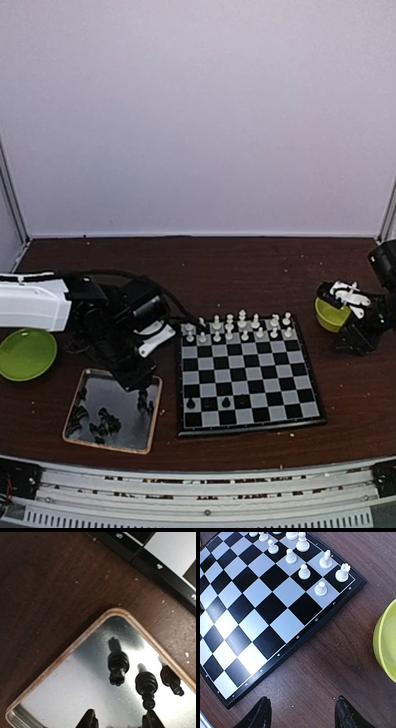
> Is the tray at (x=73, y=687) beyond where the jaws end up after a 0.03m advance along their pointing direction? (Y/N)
Y.
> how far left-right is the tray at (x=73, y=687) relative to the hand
0.041m to the left.
